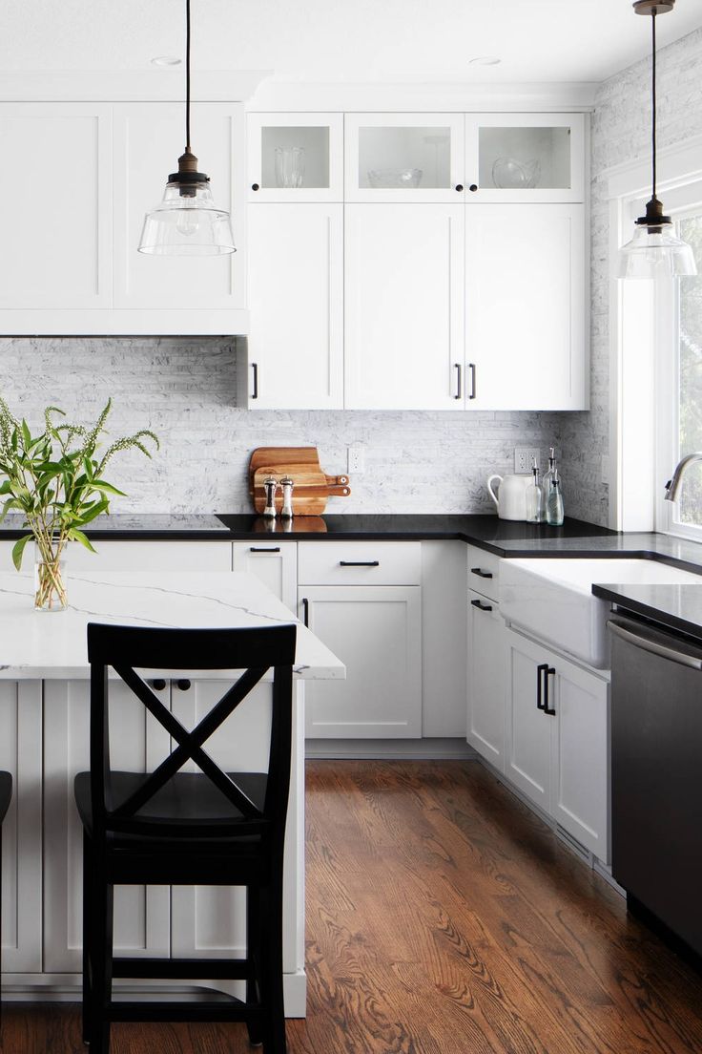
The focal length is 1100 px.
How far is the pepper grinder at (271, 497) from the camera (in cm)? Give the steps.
Opposite edges: (270, 475), (270, 519)
Actual span ≈ 18.4 cm
Apparent span = 519 - 475 = 44 px
Depth = focal length × actual span / apparent span = 1100 × 18.4 / 44 = 460.0 cm
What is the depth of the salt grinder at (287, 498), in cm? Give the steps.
Opposite edges: (287, 477), (287, 519)
Actual span ≈ 17.9 cm
Apparent span = 519 - 477 = 42 px
Depth = focal length × actual span / apparent span = 1100 × 17.9 / 42 = 468.8 cm
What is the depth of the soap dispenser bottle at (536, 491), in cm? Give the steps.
Opposite edges: (535, 458), (535, 523)
Actual span ≈ 27.3 cm
Apparent span = 523 - 458 = 65 px
Depth = focal length × actual span / apparent span = 1100 × 27.3 / 65 = 462.0 cm
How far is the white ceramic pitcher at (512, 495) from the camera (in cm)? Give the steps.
Opposite edges: (510, 474), (510, 521)
Actual span ≈ 19.7 cm
Apparent span = 521 - 474 = 47 px
Depth = focal length × actual span / apparent span = 1100 × 19.7 / 47 = 461.1 cm
